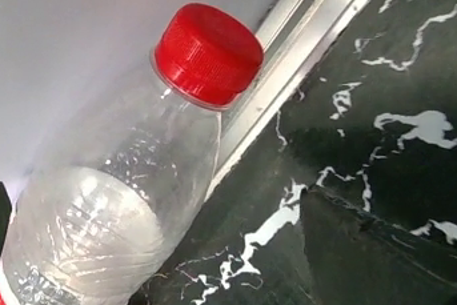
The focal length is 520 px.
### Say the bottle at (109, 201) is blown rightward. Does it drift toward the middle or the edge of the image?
The middle.

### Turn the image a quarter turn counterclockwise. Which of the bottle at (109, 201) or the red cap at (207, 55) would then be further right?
The bottle.

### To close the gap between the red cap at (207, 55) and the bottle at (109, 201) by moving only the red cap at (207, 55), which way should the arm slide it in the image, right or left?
Left.

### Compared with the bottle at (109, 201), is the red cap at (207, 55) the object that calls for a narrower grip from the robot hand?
Yes.

